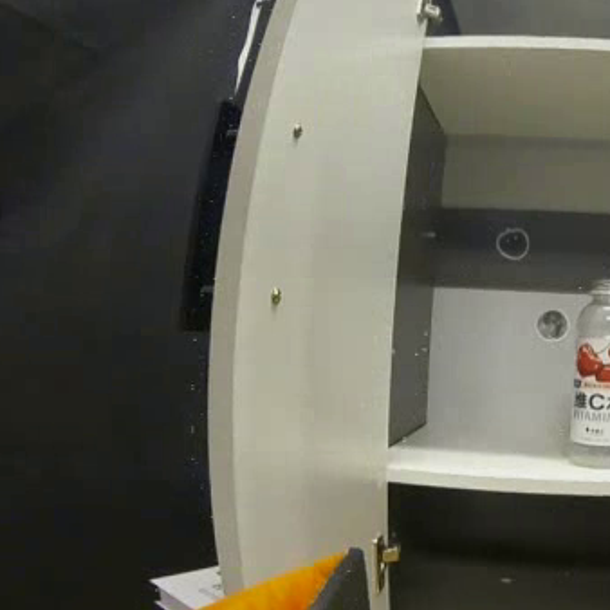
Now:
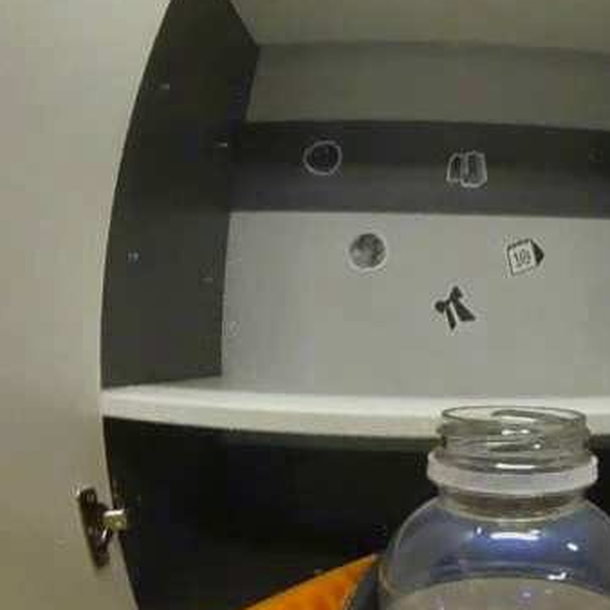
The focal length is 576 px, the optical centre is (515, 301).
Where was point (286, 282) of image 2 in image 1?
[482, 351]
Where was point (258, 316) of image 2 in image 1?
[458, 379]
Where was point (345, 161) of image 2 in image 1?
[532, 247]
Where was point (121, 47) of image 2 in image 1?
[382, 193]
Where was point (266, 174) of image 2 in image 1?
[464, 256]
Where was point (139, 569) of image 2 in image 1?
[390, 586]
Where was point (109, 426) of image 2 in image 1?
[385, 486]
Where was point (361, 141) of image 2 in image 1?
[545, 230]
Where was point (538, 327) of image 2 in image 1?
out of view
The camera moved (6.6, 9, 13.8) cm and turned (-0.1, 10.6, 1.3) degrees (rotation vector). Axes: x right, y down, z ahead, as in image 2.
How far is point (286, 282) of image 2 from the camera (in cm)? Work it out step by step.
In image 1: (482, 351)
Lens distortion: too large to triangulate
Estimated depth ≈ 55.5 cm
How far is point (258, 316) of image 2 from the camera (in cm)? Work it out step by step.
In image 1: (458, 379)
Lens distortion: too large to triangulate
Estimated depth ≈ 54.9 cm
